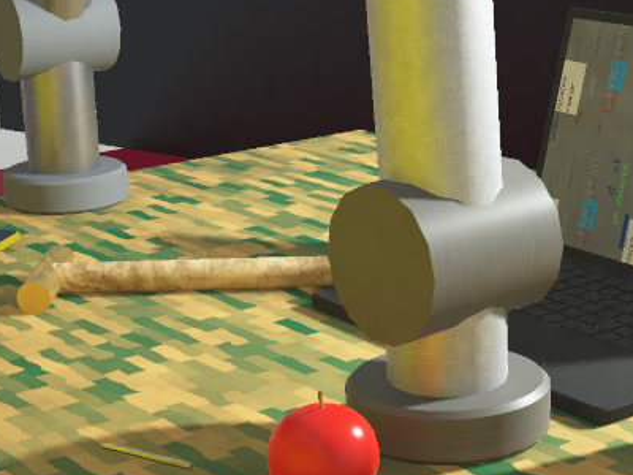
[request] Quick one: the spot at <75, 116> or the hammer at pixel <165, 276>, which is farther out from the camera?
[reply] The spot at <75, 116>.
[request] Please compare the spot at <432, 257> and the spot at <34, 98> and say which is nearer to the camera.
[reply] The spot at <432, 257>.
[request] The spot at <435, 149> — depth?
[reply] Approximately 96cm.
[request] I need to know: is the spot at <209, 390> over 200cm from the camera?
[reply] Nope.
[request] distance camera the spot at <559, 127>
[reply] Approximately 138cm.
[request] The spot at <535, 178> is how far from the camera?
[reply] Approximately 101cm.
